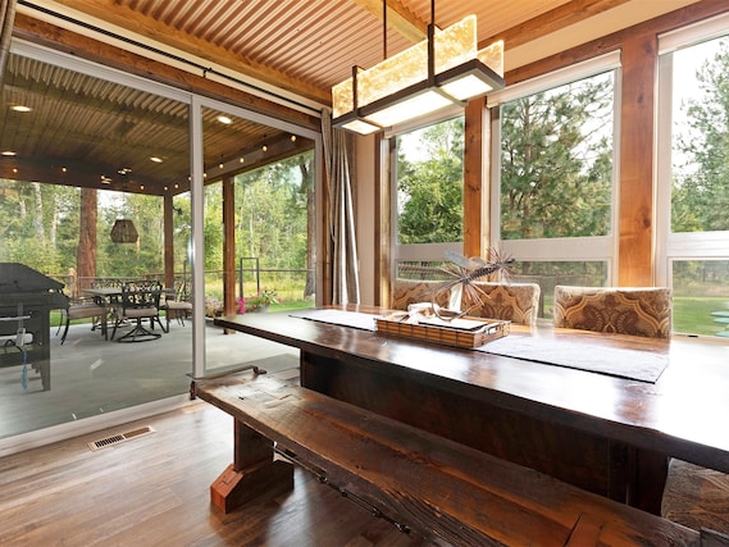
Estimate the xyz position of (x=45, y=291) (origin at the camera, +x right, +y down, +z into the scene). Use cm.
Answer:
(-209, 12, 250)

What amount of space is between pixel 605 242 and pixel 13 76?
395 centimetres

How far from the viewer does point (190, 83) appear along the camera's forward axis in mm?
2978

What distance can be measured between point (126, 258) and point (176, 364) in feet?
3.11

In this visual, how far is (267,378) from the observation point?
79.8 inches

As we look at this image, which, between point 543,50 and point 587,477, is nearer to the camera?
point 587,477

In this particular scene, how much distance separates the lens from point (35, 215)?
7.84 feet

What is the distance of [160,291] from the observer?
121 inches

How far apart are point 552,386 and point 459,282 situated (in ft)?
2.58

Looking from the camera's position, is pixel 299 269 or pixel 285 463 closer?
pixel 285 463

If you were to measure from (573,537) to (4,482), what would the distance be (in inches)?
104

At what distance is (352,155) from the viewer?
415cm

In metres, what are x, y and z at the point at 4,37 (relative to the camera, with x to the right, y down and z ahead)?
(-1.95, -1.27, 2.07)

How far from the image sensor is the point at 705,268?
2305 mm

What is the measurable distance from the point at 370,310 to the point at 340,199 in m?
1.75

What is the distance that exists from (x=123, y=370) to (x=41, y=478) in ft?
3.20

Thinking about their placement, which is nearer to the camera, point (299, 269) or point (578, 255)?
point (578, 255)

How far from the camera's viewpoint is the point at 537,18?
277 centimetres

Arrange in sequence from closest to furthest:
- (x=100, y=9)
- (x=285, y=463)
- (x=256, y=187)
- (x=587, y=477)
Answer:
(x=587, y=477), (x=285, y=463), (x=100, y=9), (x=256, y=187)

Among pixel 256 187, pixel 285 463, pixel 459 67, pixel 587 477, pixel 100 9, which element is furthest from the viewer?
pixel 256 187

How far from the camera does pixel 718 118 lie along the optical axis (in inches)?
88.7

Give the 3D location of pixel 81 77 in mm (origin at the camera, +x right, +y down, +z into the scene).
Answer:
(-1900, -1316, 2565)

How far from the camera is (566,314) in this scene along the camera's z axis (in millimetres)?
2098
